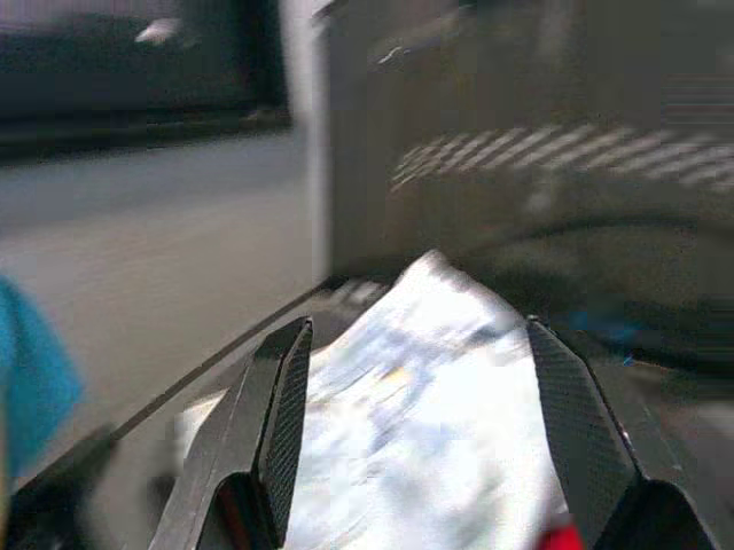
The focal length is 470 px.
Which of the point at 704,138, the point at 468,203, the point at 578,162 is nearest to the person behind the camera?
the point at 704,138

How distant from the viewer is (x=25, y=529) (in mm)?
251

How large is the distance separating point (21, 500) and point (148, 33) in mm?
421

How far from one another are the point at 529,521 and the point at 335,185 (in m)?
0.317

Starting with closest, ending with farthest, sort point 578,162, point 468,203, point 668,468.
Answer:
point 668,468 < point 578,162 < point 468,203

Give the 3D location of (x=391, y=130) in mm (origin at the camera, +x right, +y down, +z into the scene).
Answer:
(22, -120, 404)

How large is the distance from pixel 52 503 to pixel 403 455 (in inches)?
7.90

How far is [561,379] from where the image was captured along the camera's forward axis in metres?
0.093

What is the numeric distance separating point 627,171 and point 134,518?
0.373 metres

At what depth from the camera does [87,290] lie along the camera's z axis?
0.435m

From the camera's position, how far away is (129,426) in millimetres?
312

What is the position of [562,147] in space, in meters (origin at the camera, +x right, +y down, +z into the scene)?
(0.143, -0.088, 0.339)

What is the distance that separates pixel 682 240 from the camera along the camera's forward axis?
31.7cm

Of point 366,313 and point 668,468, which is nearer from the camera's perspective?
point 668,468

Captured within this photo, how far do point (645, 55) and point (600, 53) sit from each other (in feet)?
0.085

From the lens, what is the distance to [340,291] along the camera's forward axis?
45.1cm

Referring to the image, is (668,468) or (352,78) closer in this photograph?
(668,468)

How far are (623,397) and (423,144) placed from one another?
341 mm

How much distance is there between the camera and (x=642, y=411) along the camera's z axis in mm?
74

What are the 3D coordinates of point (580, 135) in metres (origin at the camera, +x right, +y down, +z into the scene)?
(0.151, -0.094, 0.329)

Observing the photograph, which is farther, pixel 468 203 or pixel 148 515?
pixel 468 203

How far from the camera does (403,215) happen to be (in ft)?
1.395

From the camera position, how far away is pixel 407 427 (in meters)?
0.275
